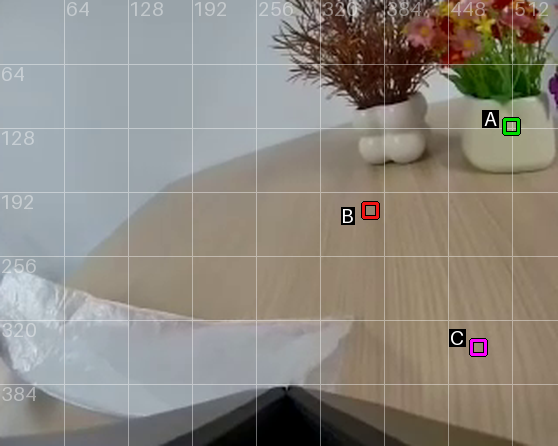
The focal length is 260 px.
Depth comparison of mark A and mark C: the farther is mark A.
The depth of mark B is 280 millimeters.
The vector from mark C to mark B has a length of 185 millimeters.
